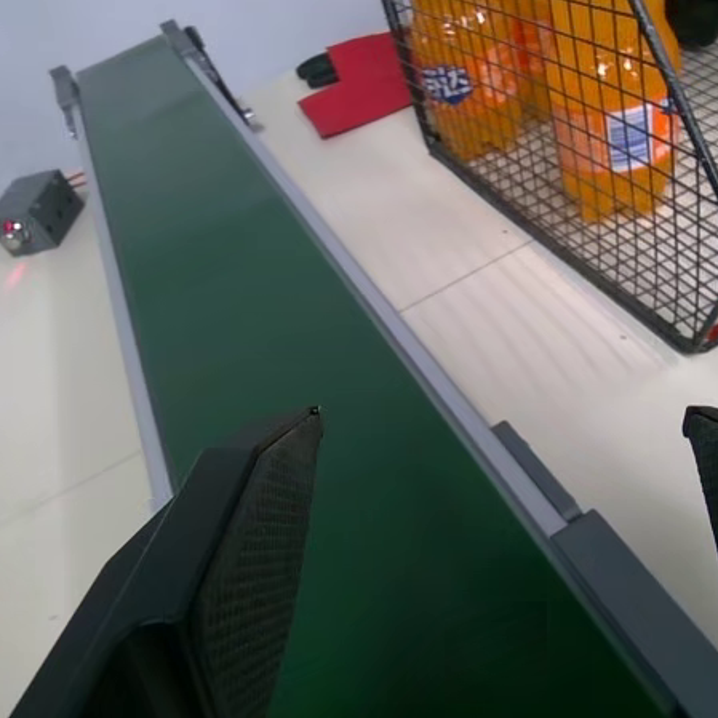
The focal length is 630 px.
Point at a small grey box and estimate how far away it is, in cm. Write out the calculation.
Position in the image: (31, 211)
Endpoints: (3, 246), (67, 181)
Size in pixels = √((67 − 3)² + (246 − 181)²) = 91 px
Actual size ≈ 7.4 cm
Distance from the camera = focal length × actual size ÷ size in pixels = 630 × 7.4 ÷ 91 = 51.2 cm
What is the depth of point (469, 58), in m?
0.346
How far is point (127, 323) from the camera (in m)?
0.235
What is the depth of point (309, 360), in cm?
19.5
